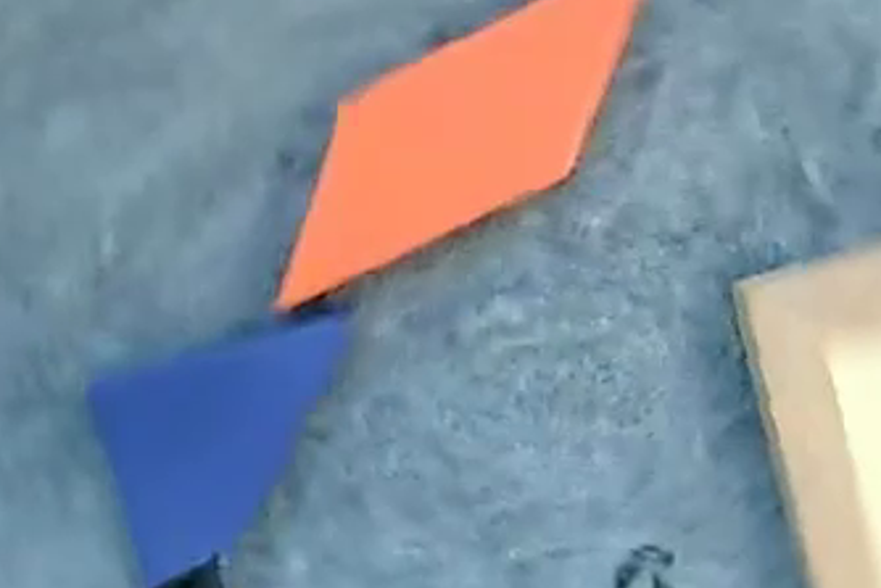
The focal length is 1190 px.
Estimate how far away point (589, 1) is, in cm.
17.2
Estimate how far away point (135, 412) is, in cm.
19.2
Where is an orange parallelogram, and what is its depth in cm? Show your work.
Position in the image: (468, 130)
Opposite edges: (425, 55), (501, 206)
Apparent size = √((501 - 425)² + (206 - 55)²) = 169 px
Actual size ≈ 2.5 cm
Distance from the camera = focal length · actual size / apparent size = 1190 · 2.5 / 169 = 17.6 cm
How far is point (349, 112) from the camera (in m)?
0.180
